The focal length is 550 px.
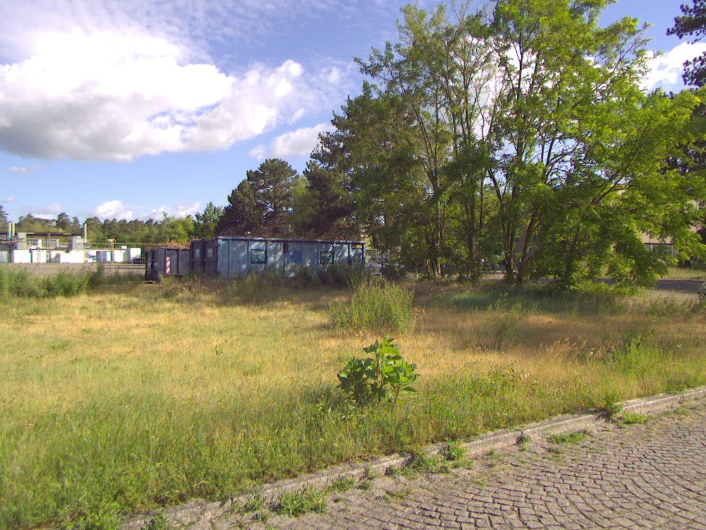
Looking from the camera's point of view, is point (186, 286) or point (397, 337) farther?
point (186, 286)

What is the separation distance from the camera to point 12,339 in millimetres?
8281

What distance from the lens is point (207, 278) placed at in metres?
16.6

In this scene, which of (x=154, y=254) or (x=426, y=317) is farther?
(x=154, y=254)

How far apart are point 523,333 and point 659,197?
7.57 metres

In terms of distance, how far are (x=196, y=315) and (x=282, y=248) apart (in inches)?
353

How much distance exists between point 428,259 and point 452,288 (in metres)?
5.50

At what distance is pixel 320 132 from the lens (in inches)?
2315

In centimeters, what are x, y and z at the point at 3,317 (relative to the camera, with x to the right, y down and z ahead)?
(-735, 107, 1102)

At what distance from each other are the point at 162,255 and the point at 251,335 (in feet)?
55.1

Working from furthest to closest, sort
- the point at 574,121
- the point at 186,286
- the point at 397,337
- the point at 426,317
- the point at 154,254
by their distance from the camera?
the point at 154,254 > the point at 186,286 > the point at 574,121 > the point at 426,317 > the point at 397,337

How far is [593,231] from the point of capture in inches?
537

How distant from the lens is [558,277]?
15205 millimetres

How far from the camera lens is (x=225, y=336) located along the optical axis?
906 cm

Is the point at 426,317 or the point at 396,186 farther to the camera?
the point at 396,186

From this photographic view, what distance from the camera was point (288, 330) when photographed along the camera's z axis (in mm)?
10122

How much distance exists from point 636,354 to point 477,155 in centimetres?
942

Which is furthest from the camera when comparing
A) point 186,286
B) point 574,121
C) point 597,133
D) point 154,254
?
point 154,254

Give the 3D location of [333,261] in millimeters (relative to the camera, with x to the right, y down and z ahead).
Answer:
(-699, -105, 18914)

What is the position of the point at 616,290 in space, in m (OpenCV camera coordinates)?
(6.77, 0.62, 14.79)

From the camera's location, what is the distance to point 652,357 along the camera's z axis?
761 centimetres

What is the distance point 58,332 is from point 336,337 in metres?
4.83

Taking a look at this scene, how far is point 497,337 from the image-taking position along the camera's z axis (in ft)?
30.5
